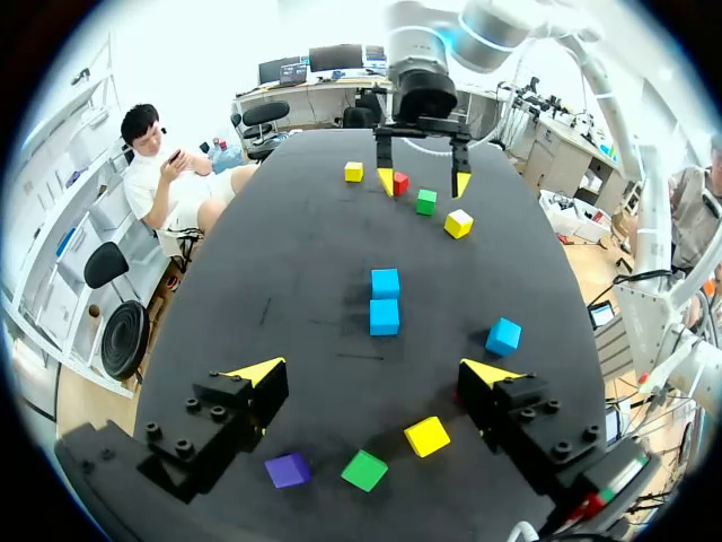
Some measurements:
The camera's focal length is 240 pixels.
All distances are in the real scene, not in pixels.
* **spatial distance the spot at pixel x=273, y=173 to the spot at pixel x=484, y=452:** 63.1 cm
* **the spot at pixel x=306, y=368 distance from viewpoint:** 24.0 cm
* **Euclidean the spot at pixel x=450, y=228–the spot at pixel x=278, y=437:** 36.8 cm
* **true distance the spot at pixel x=413, y=197 to the spot at pixel x=325, y=202:** 16.2 cm
* **the spot at pixel x=325, y=202 distance to camera:** 41.0 cm
* **more distant: the spot at pixel x=450, y=228 or the spot at pixel x=278, y=437:** the spot at pixel x=450, y=228
* **the spot at pixel x=484, y=452 depth estimate:** 18.0 cm
